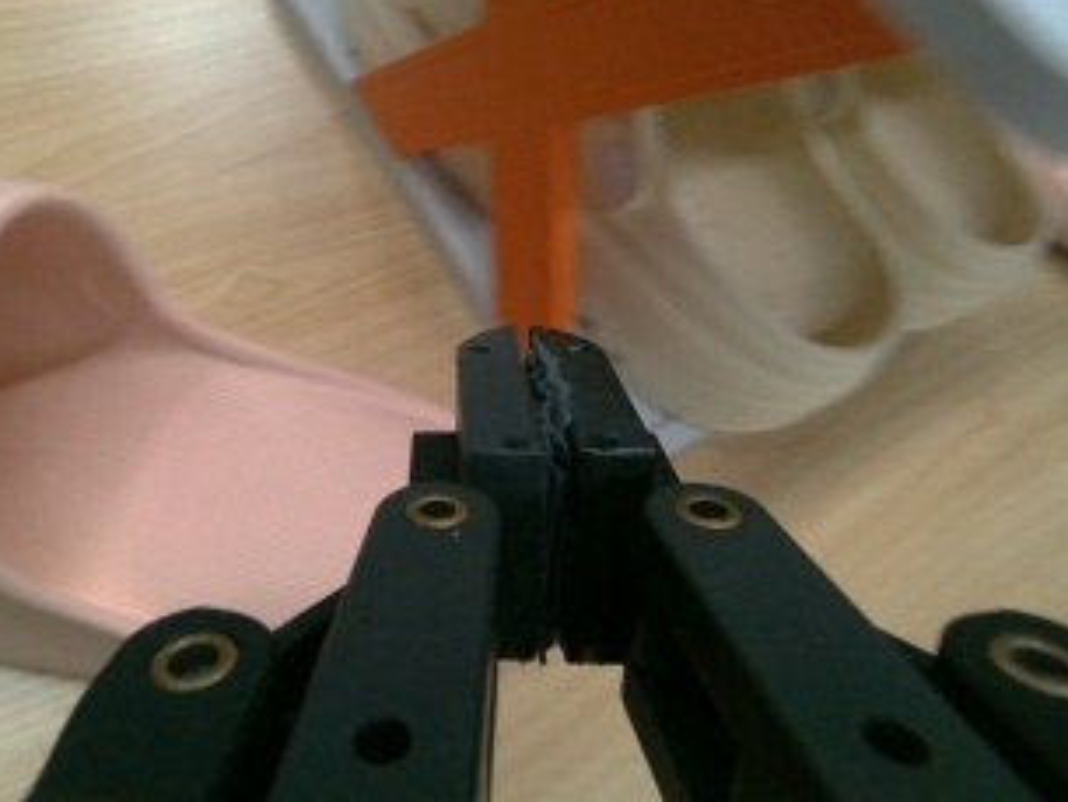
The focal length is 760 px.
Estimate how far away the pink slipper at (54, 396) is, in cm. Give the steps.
Real size: about 10.7 cm
Edge pixels: (8, 660), (87, 208)
Apparent size = sqrt((87 - 8)^2 + (660 - 208)^2) = 459 px
Distance from the camera = focal length * real size / apparent size = 760 * 10.7 / 459 = 17.7 cm
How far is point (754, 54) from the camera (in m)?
0.145
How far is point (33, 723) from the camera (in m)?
0.183
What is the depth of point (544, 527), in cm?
8.2
